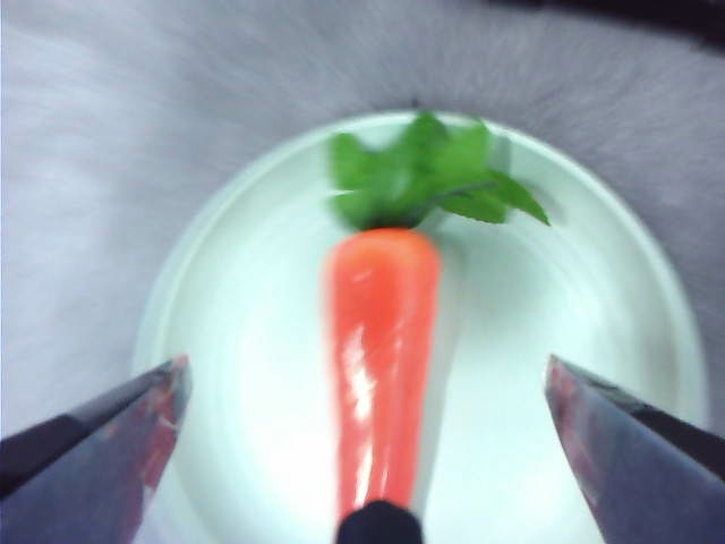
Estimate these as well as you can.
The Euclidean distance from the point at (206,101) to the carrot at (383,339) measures 161 mm.
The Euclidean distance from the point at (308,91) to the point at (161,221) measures 95 mm.
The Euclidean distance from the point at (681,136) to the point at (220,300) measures 198 mm.
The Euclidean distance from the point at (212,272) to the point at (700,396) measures 199 mm.
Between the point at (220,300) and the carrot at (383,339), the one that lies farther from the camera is the point at (220,300).
